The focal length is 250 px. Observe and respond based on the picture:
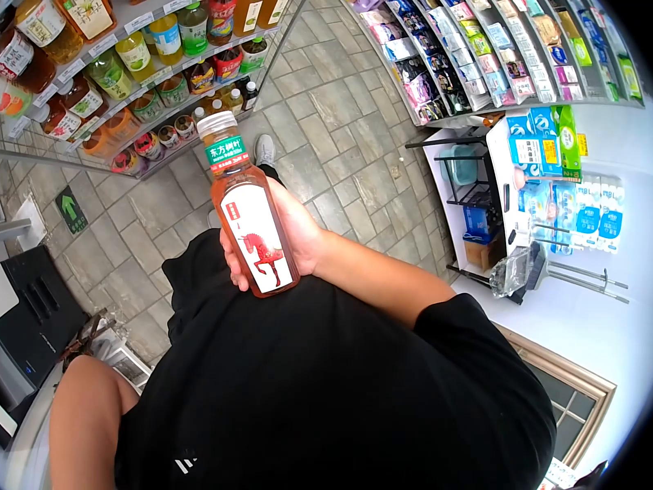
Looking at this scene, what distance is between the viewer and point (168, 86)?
0.516 metres

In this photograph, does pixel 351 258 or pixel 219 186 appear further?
pixel 351 258

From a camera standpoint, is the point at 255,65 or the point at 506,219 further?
the point at 506,219

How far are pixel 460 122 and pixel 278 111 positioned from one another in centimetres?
119.0

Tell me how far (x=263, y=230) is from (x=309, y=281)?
10.9 centimetres

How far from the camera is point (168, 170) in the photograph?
1.082 m

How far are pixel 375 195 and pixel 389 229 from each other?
0.277 meters

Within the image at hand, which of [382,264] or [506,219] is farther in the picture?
[506,219]

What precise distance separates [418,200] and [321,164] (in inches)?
33.70

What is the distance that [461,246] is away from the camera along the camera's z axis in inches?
74.13

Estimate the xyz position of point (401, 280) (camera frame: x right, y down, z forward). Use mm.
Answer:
(102, 48, 325)

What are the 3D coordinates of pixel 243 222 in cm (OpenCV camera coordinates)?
(-7.9, -2.2, 23.3)

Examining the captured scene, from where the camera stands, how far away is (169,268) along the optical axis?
0.442 meters

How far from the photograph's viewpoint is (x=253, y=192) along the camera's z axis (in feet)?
0.739

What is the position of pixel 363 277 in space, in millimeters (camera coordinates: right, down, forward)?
(49, 42, 327)

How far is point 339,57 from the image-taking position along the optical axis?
52.50 inches

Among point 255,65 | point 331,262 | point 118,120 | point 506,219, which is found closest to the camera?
point 331,262

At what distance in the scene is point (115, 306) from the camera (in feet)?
3.414

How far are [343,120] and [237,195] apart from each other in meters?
1.444

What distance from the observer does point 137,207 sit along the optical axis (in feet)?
3.389

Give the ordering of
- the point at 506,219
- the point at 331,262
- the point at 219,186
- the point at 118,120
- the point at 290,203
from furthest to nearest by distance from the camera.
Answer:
the point at 506,219, the point at 118,120, the point at 331,262, the point at 290,203, the point at 219,186

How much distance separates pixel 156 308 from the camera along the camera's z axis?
3.786 feet

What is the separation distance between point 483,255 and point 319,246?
1.849m
